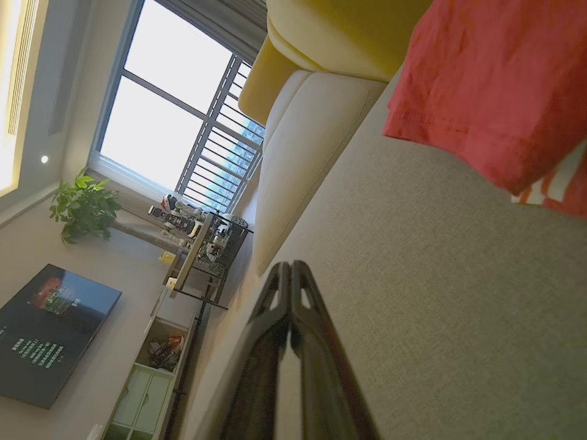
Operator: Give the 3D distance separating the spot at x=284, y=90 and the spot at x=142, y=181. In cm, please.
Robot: They're about 266.7 cm apart.
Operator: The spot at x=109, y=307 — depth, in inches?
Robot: 107.3 in or so.
